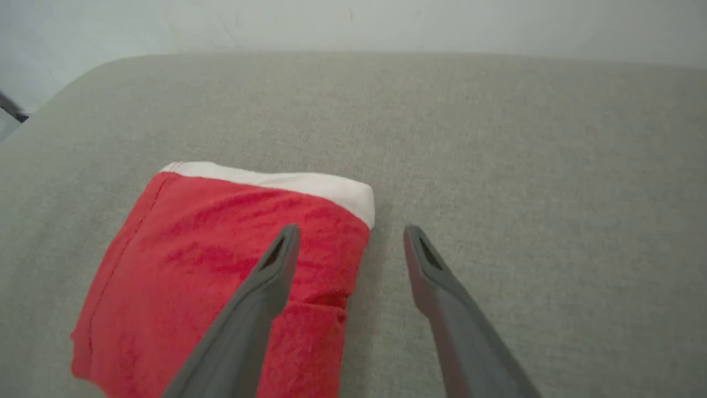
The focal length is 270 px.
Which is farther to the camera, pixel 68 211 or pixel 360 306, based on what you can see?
pixel 68 211

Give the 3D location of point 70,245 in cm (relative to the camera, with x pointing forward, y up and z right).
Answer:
(24.0, -2.5, -26.3)

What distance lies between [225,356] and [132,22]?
844 millimetres

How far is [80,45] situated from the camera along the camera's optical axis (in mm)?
695

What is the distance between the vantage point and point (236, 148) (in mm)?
264

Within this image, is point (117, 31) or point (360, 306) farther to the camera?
point (117, 31)

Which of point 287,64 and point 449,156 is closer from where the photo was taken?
point 449,156

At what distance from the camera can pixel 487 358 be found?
0.06 metres

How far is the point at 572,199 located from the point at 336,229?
0.16 m

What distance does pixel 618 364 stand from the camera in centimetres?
12.9

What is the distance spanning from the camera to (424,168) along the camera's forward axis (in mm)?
214

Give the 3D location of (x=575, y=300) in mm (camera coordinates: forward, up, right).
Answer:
(148, -47, 126)

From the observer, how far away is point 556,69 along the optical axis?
27.4cm

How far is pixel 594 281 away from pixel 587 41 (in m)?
0.39

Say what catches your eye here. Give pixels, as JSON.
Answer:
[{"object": "garment", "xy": [221, 265]}]

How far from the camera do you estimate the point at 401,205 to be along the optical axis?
19.8 centimetres

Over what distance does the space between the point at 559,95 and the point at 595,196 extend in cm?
12.2

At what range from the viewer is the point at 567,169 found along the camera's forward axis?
0.642 feet
